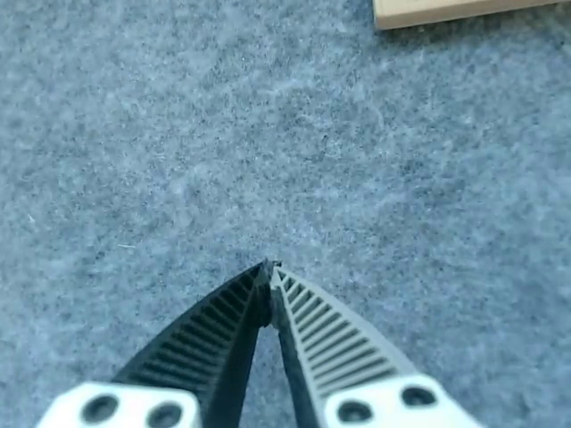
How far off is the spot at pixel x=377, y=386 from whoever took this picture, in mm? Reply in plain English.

The spot at pixel x=377, y=386 lies at roughly 75 millimeters from the camera.

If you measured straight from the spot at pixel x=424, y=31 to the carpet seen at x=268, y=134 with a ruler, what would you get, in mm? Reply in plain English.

The vector from the spot at pixel x=424, y=31 to the carpet seen at x=268, y=134 has a length of 59 millimeters.

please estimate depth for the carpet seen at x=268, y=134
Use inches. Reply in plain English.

The camera sees the carpet seen at x=268, y=134 at a depth of 5.4 inches.

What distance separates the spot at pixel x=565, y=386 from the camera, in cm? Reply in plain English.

From where the picture was taken, the spot at pixel x=565, y=386 is about 11.0 centimeters away.

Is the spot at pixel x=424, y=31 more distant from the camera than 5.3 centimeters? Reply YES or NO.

YES

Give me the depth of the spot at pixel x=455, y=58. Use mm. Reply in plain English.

In camera coordinates, the spot at pixel x=455, y=58 has a depth of 125 millimeters.

